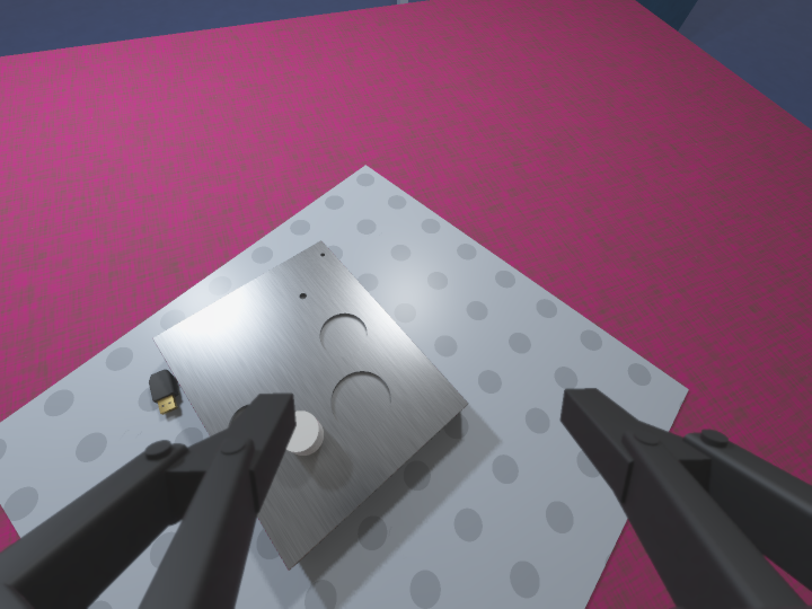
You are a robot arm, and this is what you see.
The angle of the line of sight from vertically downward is 28 degrees.
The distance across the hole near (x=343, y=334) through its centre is 4 cm.
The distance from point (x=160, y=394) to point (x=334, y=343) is 15 cm.
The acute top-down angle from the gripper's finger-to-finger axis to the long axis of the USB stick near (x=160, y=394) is 63 degrees.
